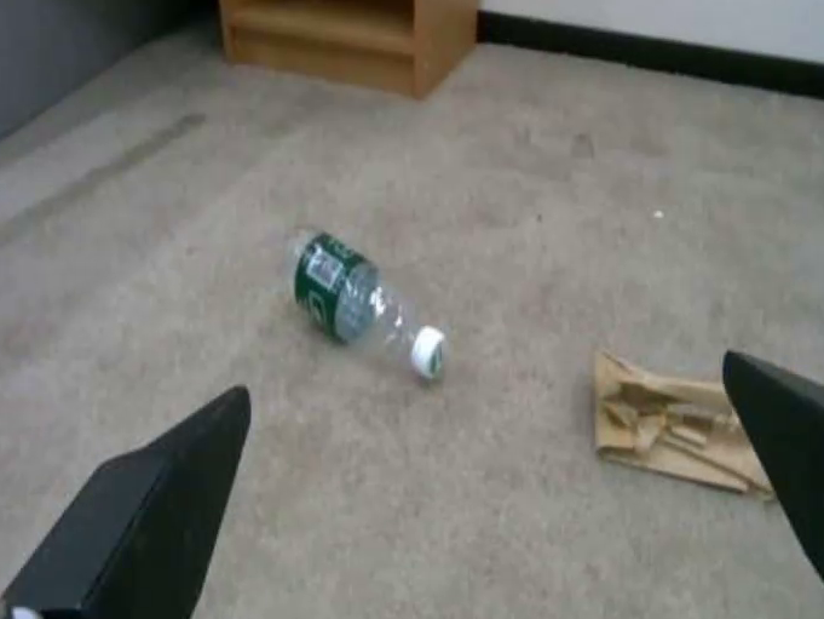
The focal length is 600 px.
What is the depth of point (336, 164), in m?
0.834
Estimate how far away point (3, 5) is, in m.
0.822
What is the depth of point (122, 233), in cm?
68.7
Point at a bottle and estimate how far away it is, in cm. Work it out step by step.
Position in the image: (343, 291)
Endpoints: (289, 246), (440, 376)
Apparent size = √((440 − 289)² + (376 − 246)²) = 199 px
True size ≈ 16.9 cm
Distance = focal length × true size ÷ apparent size = 600 × 16.9 ÷ 199 = 51.0 cm
